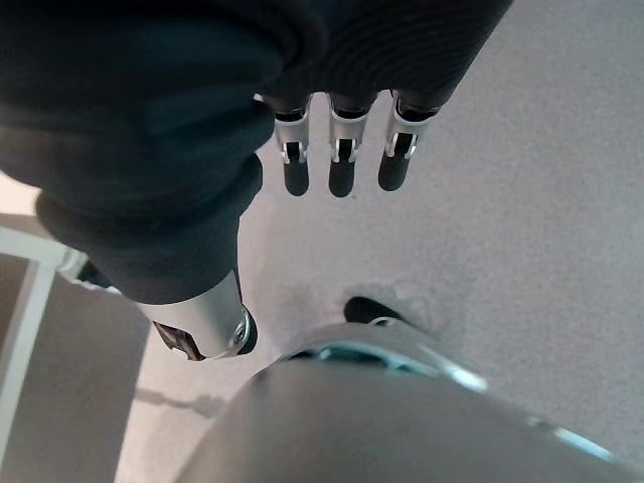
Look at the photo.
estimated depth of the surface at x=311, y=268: 64.8 centimetres
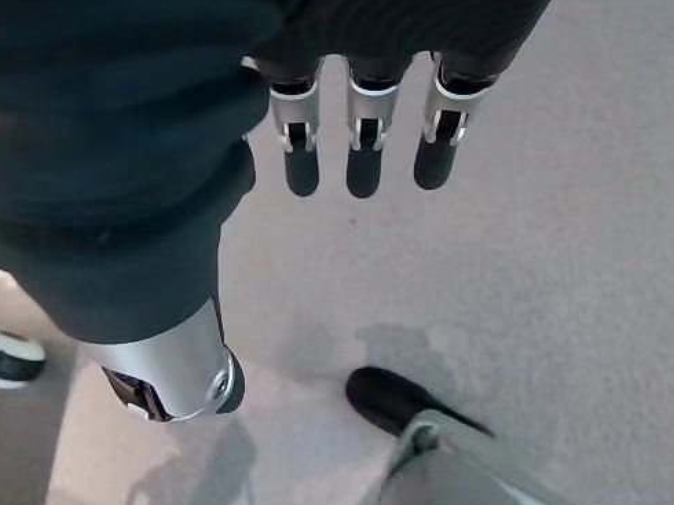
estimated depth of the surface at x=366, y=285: 61.2 centimetres
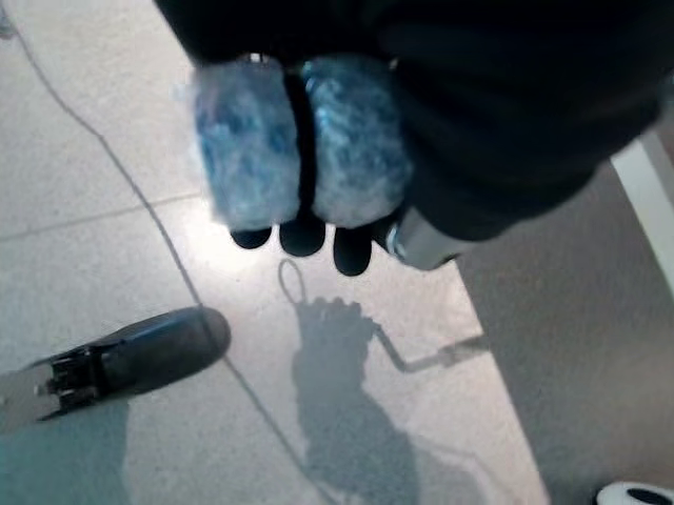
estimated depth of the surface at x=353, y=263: 14.4 centimetres
